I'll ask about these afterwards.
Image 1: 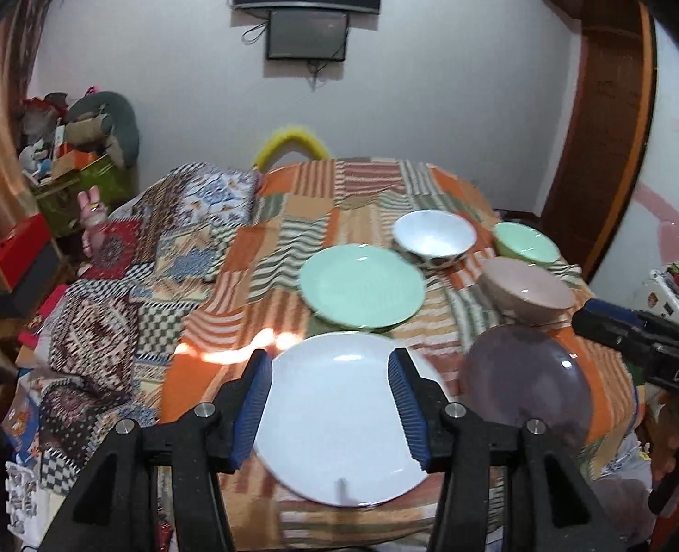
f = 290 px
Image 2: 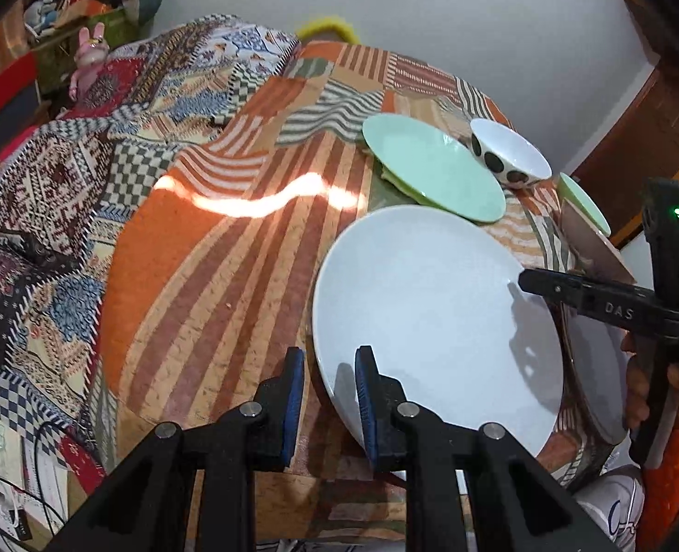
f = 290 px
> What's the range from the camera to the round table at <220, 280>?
Around 167 millimeters
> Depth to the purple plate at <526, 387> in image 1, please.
Around 260 millimeters
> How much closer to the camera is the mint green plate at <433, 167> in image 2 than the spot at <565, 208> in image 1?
1429 millimeters
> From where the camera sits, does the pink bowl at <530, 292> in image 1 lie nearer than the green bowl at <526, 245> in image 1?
Yes
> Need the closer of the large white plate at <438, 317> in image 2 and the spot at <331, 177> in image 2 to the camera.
The large white plate at <438, 317> in image 2
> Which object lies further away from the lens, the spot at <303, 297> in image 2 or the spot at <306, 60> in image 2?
The spot at <306, 60> in image 2
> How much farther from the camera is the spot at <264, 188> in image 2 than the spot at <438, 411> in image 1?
168 millimeters
